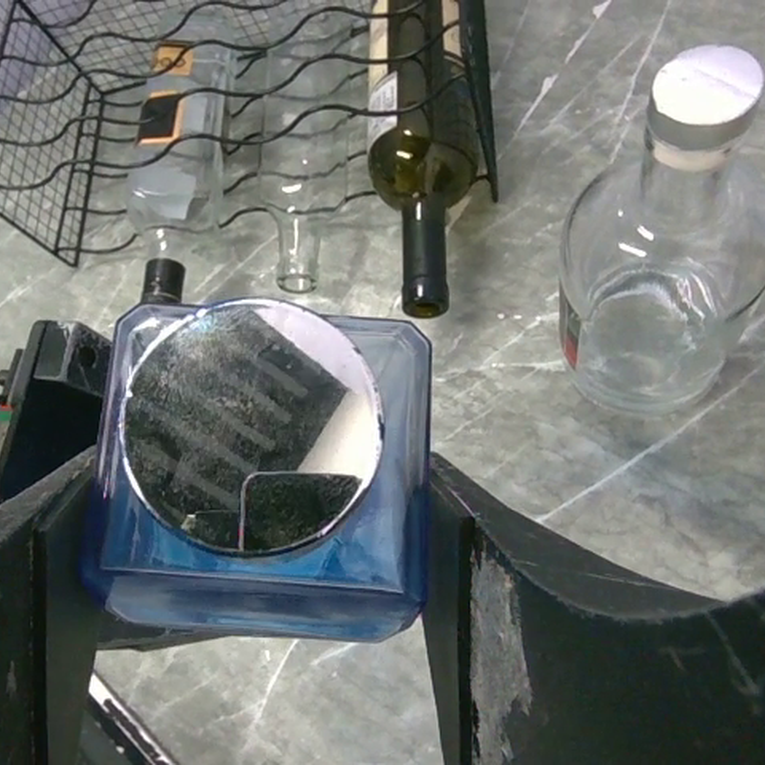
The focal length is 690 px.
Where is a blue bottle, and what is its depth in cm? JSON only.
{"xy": [255, 521], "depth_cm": 10.8}
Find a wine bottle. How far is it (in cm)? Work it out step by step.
Position in the image: (419, 139)
Edge pixels: (368, 158), (477, 158)
Apparent span = 477 − 368 = 109 px
True span ≈ 7.1 cm
Distance from the camera = focal length × true span ÷ apparent span = 690 × 7.1 ÷ 109 = 44.9 cm
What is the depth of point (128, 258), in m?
0.601
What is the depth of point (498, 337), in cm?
46.4
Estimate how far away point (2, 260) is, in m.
0.656
